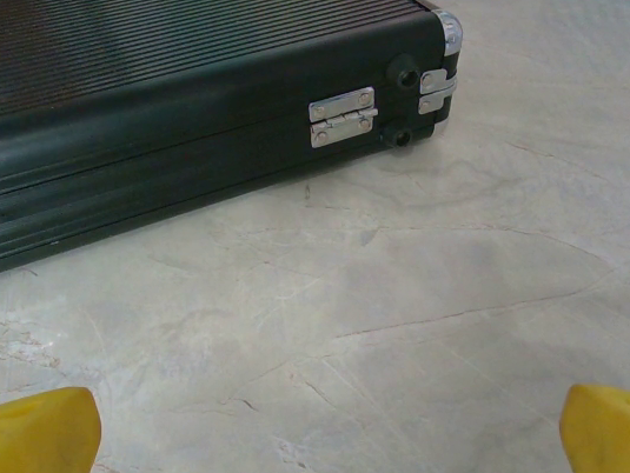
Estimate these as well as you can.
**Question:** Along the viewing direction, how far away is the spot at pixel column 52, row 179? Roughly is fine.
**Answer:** 183 millimeters.

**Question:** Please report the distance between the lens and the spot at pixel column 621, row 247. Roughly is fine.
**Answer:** 198 millimeters.

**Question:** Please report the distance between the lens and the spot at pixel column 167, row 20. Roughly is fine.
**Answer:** 215 millimeters.

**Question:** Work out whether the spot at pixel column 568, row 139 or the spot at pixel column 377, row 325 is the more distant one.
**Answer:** The spot at pixel column 568, row 139.

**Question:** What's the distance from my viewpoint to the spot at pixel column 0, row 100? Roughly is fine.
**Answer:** 176 millimeters.

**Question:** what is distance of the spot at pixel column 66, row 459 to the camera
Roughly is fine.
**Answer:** 84 millimeters.

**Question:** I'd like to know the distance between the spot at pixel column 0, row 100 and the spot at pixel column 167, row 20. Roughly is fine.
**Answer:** 81 millimeters.

